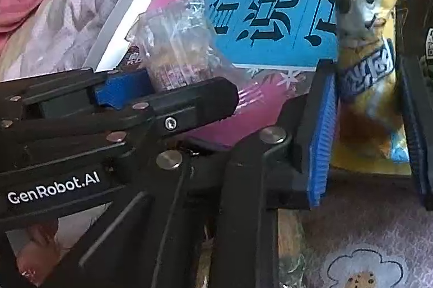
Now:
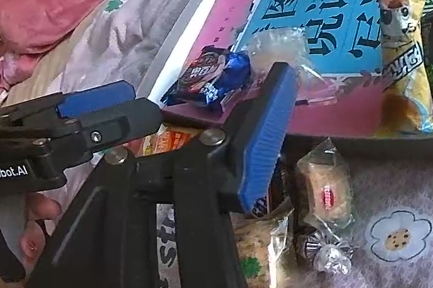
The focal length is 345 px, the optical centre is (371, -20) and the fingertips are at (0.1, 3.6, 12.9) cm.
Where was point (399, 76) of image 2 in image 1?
[359, 88]
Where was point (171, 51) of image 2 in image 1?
[114, 29]
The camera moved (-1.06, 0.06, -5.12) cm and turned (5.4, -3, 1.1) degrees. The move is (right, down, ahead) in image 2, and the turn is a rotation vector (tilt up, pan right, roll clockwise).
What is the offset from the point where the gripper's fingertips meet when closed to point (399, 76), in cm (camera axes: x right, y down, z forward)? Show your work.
In image 1: (359, 88)
Lens distortion: small
Without the rotation = (359, 88) rotated by (-5.4, 3, -1.1) degrees = (379, 125)
Parallax in y = 125 - 76 = 49 px
Pixels from centre = 125 - (-20) = 145 px
Depth = (focal length * move down - pixels from centre * move ahead) / parallax = (345 * 0.06 - 145 * (-5.12)) / 49 = (20.7 - (-742.4)) / 49 = 763.1 / 49 = 15.6 cm
Right of the camera: about 1.3 cm
Down from the camera: about 4.5 cm
From the fingertips = (right, down, depth) - fingertips = (1.3, 4.5, 15.6) - (0.1, 3.6, 12.9) = (1.2, 0.9, 2.7) cm
Between the fingers? no
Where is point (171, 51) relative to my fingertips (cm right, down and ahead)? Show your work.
In image 1: (114, 29)
Lens distortion: too large to triangulate
Depth: about 28.1 cm
Right of the camera: about -19.0 cm
Down from the camera: about 6.7 cm
From the fingertips = (right, down, depth) - fingertips = (-19.0, 6.7, 28.1) - (0.1, 3.6, 12.9) = (-19.1, 3.1, 15.2) cm
Between the fingers? no
